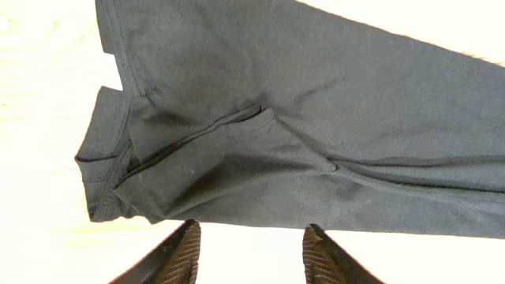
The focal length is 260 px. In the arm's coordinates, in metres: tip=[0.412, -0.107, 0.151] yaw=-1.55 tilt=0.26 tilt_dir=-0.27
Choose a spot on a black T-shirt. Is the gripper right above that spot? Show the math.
Black T-shirt: at (292, 119)
Where the gripper would land: (240, 143)
Gap right in the image ≈ 0.050 m
Gap up in the image ≈ 0.024 m
Image right, in the arm's axes = (cos(yaw), sin(yaw)) = (cos(-1.55), sin(-1.55)) = (0.021, -1.000)
Image up, in the arm's axes = (-sin(yaw), cos(yaw)) = (1.000, 0.021)
Move = gap right × image right + gap up × image up = 0.050 × (0.021, -1.000) + 0.024 × (1.000, 0.021) = (0.025, -0.049) m
New position = tip + move = (0.412, -0.107) + (0.025, -0.049) = (0.437, -0.156) m
Distance to move = √(0.025² + (-0.049)²) = 0.055 m
Lined up (within 0.02 m)? 0.055 ≥ 0.02, so no
